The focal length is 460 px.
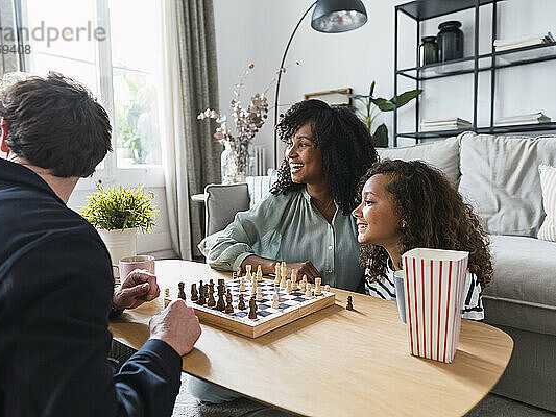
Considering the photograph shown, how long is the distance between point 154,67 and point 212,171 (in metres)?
0.98

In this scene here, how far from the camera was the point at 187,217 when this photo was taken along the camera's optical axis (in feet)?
12.8

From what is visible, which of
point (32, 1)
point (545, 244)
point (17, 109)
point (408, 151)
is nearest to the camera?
point (17, 109)

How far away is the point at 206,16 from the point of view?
403cm

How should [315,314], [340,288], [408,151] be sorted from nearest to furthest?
[315,314] → [340,288] → [408,151]

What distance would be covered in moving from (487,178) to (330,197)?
3.59ft

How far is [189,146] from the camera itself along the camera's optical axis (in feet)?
12.8

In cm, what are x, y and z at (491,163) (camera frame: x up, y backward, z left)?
(22, -226, -103)

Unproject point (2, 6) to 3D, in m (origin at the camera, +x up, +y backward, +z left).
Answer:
(1.24, -2.81, 1.69)

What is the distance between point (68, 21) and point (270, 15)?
1909 millimetres

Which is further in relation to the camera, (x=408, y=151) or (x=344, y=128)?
(x=408, y=151)

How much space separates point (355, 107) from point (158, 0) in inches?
71.3

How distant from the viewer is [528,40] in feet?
9.24

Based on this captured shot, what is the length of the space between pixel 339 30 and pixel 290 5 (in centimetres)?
172

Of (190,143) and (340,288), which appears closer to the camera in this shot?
(340,288)

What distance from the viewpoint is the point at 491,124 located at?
3.13m

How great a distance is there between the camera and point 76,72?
3.36 metres

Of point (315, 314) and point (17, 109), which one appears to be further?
point (315, 314)

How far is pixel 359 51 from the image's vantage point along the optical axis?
151 inches

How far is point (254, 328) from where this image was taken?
90 cm

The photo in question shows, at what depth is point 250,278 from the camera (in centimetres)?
123

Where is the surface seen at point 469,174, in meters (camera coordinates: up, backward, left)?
(0.17, -2.33, -0.95)

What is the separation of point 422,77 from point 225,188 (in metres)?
1.89
